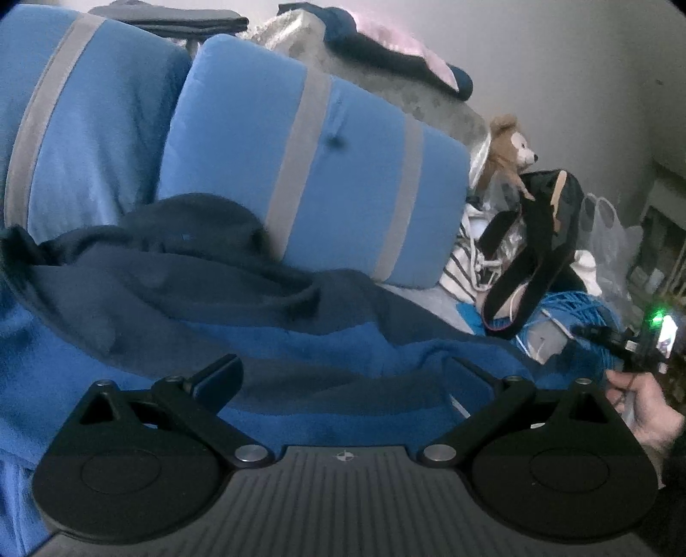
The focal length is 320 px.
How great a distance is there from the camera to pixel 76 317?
19.1 cm

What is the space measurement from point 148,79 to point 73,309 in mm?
296

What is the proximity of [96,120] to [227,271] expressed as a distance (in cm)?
25.4

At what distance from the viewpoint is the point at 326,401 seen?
0.878 feet

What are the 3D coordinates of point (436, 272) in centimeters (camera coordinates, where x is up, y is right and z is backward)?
(3.1, 19.1, -64.6)

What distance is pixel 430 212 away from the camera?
0.578m

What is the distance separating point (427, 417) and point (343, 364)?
4.17 inches

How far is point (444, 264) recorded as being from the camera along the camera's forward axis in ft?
2.143

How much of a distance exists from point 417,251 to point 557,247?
15.61 inches

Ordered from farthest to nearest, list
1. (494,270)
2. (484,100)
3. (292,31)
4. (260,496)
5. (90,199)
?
1. (484,100)
2. (494,270)
3. (292,31)
4. (90,199)
5. (260,496)

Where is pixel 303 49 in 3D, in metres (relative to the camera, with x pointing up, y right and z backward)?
(0.417, -0.072, -0.443)

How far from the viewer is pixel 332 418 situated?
0.257 meters

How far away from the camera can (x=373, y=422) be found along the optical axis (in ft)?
0.868

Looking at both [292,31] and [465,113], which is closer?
[292,31]

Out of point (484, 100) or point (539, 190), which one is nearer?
point (484, 100)

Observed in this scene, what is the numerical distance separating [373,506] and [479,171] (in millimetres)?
831

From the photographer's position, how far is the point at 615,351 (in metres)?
0.323

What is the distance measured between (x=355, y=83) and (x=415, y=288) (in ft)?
1.393

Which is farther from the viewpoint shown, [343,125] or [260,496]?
[343,125]

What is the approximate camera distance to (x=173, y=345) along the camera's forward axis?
0.243m

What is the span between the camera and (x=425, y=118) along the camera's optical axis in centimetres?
61.4

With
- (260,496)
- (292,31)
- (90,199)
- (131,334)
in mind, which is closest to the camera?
(260,496)

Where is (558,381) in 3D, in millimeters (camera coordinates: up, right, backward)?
(-169, 383, -459)
